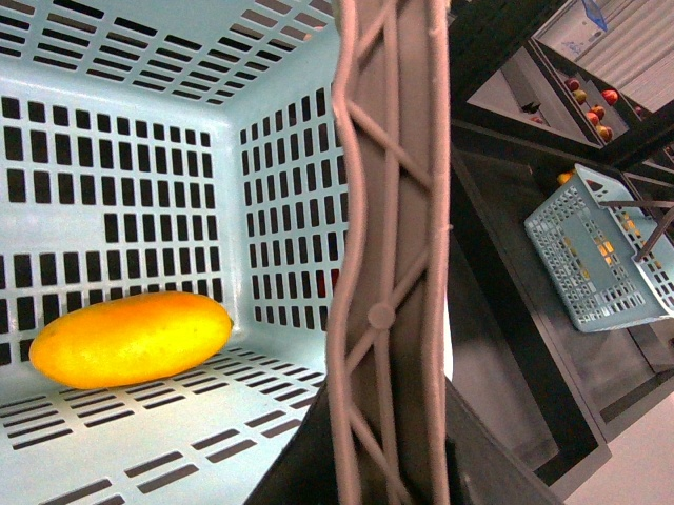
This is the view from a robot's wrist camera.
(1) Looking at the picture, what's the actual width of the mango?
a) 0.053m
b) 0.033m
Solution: a)
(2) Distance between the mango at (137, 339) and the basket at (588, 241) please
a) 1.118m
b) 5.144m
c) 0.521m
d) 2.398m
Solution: a)
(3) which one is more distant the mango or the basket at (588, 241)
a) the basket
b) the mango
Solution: a)
